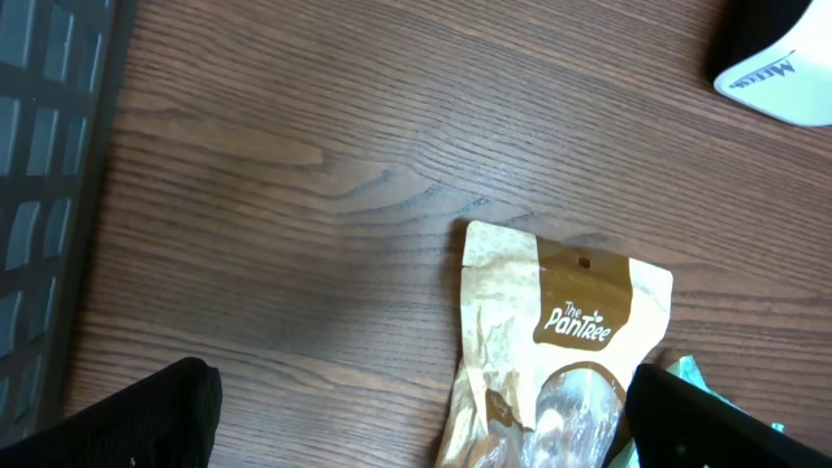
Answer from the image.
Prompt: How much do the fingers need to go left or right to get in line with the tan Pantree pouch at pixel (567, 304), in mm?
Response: 84 mm to the right

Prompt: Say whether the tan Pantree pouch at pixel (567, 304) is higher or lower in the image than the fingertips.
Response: higher

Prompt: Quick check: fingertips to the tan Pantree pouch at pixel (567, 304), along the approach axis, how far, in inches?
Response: 4.9 in

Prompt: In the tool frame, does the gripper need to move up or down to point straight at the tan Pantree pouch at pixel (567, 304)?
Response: down

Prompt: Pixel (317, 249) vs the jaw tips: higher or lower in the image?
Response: higher

